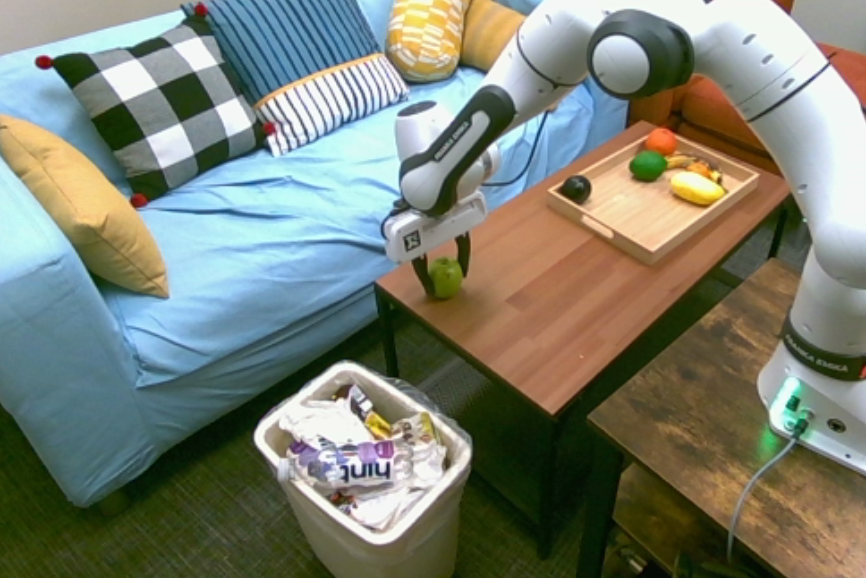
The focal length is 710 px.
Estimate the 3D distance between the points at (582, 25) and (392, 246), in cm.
51.2
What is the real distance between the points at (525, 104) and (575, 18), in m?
0.136
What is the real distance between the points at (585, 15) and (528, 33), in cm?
9.0
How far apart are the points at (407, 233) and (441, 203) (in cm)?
17.6
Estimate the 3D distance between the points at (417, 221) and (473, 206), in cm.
11.8
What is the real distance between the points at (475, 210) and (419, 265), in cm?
14.0
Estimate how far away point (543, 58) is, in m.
0.920
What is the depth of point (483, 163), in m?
1.104
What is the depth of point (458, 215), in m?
1.259
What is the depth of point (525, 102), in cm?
95.3
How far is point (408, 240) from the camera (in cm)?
120.3
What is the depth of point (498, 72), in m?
0.958
